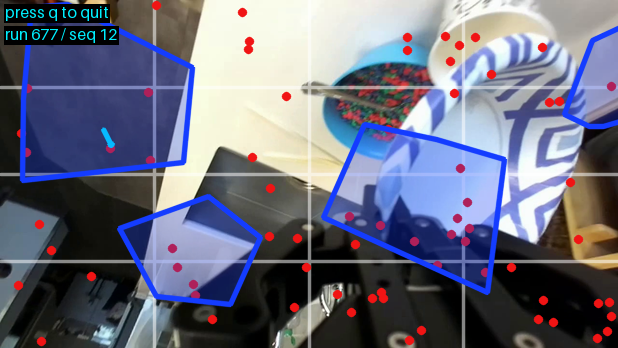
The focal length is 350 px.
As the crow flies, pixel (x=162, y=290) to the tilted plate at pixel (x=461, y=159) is eight feet.
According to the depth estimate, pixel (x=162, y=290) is eight feet from the camera.
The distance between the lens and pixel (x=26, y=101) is eight feet.
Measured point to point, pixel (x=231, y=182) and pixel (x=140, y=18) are three feet apart.
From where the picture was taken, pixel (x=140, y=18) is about five feet away.
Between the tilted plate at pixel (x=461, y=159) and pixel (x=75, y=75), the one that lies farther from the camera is pixel (x=75, y=75).
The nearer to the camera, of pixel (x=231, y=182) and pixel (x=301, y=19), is pixel (x=301, y=19).
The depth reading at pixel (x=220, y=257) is five feet.
